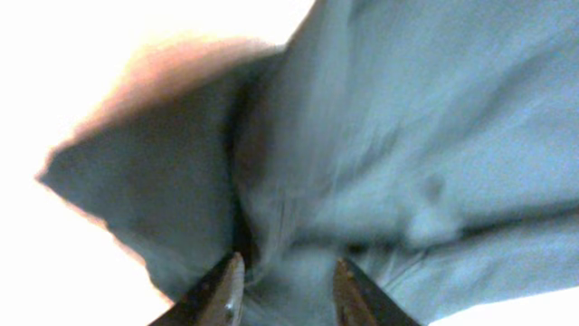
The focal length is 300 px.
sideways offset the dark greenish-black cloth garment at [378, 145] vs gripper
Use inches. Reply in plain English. To be in line with the dark greenish-black cloth garment at [378, 145], the fingertips should slide 2.0 in right.
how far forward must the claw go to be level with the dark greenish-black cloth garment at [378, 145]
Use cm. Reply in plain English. In the pointing direction, the distance still to close between the jaws and the dark greenish-black cloth garment at [378, 145] is 8.9 cm.
